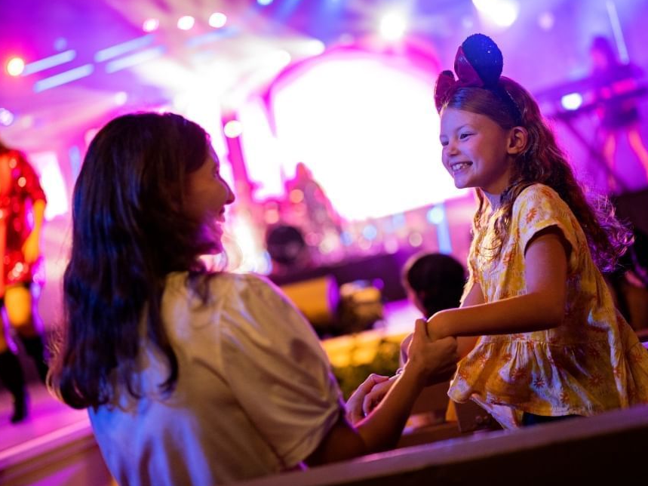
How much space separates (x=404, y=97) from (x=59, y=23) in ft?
13.4

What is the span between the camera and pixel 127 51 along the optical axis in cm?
799

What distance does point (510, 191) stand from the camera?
1397 millimetres

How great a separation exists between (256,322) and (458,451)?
0.32 meters

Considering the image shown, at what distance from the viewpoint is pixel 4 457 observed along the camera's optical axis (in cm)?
277

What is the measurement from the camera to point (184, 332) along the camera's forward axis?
957 mm

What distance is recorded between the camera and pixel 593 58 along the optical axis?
274 inches

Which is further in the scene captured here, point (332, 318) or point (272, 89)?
point (272, 89)

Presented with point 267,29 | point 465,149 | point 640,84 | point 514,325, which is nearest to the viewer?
point 514,325

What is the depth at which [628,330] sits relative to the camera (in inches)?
53.7

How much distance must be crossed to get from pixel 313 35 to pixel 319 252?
2.89m

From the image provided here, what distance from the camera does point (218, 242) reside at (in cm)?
112

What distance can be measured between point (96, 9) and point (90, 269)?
6.35 metres

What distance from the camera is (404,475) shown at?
78 centimetres

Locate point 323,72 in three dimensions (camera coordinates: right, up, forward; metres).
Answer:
(-0.01, 2.26, 9.06)

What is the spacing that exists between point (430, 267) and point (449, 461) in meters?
1.93

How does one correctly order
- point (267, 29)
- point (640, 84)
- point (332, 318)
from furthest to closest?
point (267, 29) → point (640, 84) → point (332, 318)

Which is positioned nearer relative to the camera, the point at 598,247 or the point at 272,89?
the point at 598,247

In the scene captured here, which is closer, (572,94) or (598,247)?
(598,247)

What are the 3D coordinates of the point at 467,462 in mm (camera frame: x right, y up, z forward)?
(162, -248, 771)

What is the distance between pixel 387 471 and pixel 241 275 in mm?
361

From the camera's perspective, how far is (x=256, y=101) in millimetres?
9554

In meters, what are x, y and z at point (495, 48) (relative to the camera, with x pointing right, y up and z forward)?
(0.36, 0.40, 1.42)
